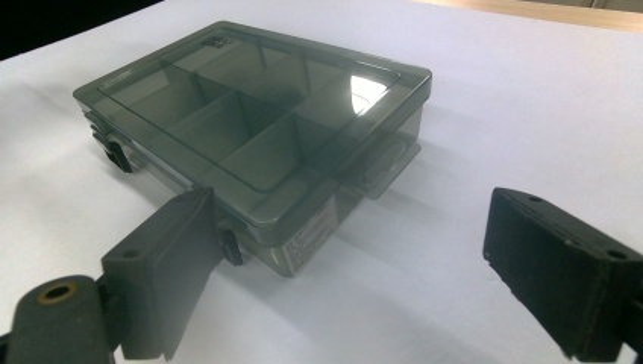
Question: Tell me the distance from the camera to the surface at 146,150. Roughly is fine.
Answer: ~17 cm.

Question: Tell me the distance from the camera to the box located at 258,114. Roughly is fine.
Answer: ~19 cm.

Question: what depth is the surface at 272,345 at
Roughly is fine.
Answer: ~14 cm.

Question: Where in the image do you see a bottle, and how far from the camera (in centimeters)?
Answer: No bottle in view, so I can't say.

